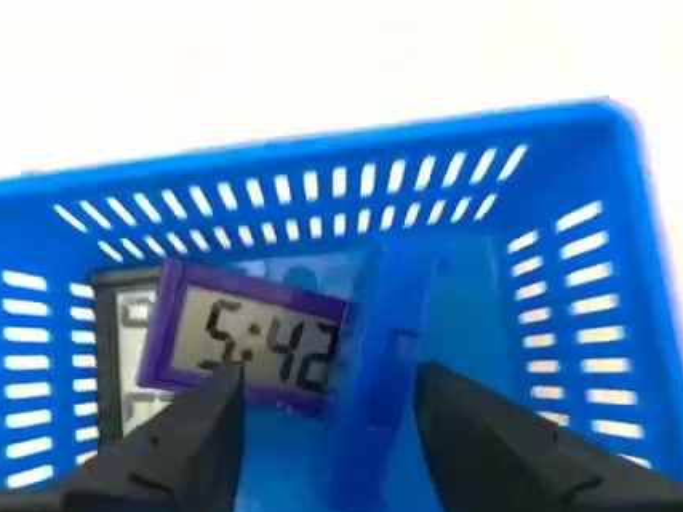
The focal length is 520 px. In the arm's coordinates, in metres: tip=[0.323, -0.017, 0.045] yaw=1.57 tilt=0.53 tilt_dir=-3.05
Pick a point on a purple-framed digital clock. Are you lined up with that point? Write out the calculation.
Purple-framed digital clock: at (247, 343)
Going straight down, the gripper lands at: (324, 380)
Offset right in the image ≈ -0.021 m
Offset up in the image ≈ 0.010 m
Image right, in the arm's axes = (cos(yaw), sin(yaw)) = (cos(1.57), sin(1.57)) = (0.001, 1.000)
Image up, in the arm's axes = (-sin(yaw), cos(yaw)) = (-1.000, 0.001)
Move = offset right × image right + offset up × image up = -0.021 × (0.001, 1.000) + 0.010 × (-1.000, 0.001) = (-0.010, -0.021) m
Goal = tip + move = (0.323, -0.017) + (-0.010, -0.021) = (0.313, -0.038) m
Distance to move = √((-0.010)² + (-0.021)²) = 0.023 m
Lined up (within 0.02 m)? 0.023 ≥ 0.02, so no
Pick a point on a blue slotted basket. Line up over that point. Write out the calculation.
Blue slotted basket: at (7, 317)
Going straight down, the gripper lands at: (324, 380)
Offset right in the image ≈ -0.076 m
Offset up in the image ≈ 0.014 m
Image right, in the arm's axes = (cos(yaw), sin(yaw)) = (cos(1.57), sin(1.57)) = (0.001, 1.000)
Image up, in the arm's axes = (-sin(yaw), cos(yaw)) = (-1.000, 0.001)
Move = offset right × image right + offset up × image up = -0.076 × (0.001, 1.000) + 0.014 × (-1.000, 0.001) = (-0.014, -0.076) m
Goal = tip + move = (0.323, -0.017) + (-0.014, -0.076) = (0.309, -0.093) m
Distance to move = √((-0.014)² + (-0.076)²) = 0.077 m
Lined up before the move (within 0.02 m)? 0.077 ≥ 0.02, so no
